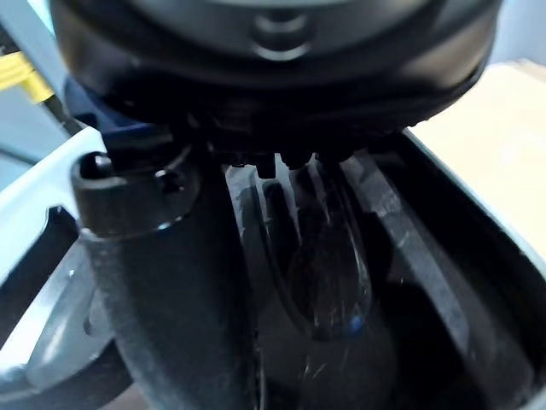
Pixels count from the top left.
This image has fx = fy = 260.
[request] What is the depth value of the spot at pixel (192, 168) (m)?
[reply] about 0.053 m
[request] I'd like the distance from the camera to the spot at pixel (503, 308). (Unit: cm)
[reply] about 7.4 cm
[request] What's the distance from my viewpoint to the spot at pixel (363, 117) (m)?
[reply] about 0.064 m
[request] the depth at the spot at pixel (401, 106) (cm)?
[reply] about 6.2 cm
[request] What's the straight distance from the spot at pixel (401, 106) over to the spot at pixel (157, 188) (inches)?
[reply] about 2.3 in
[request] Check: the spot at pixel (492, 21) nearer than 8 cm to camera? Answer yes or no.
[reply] yes
